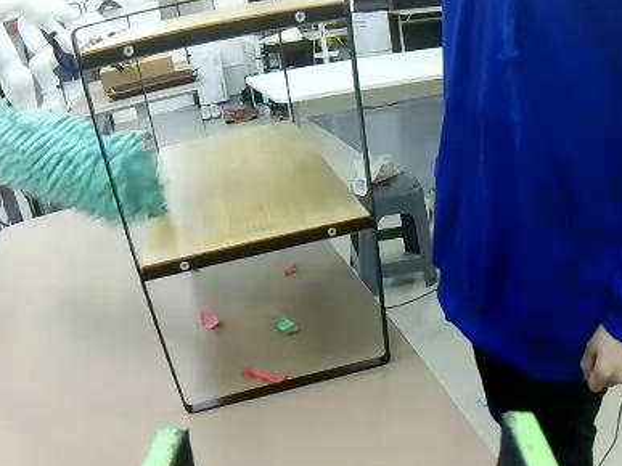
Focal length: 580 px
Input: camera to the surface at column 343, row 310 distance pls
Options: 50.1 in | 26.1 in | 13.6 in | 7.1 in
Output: 26.1 in
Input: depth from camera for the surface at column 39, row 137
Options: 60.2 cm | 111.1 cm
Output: 60.2 cm
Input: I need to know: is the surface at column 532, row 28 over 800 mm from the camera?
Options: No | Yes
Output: No
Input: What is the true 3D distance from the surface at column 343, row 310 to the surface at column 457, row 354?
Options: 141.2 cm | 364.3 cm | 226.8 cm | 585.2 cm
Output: 141.2 cm
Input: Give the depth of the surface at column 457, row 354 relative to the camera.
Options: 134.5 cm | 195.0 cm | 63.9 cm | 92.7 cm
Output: 195.0 cm
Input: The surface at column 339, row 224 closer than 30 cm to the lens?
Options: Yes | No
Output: No
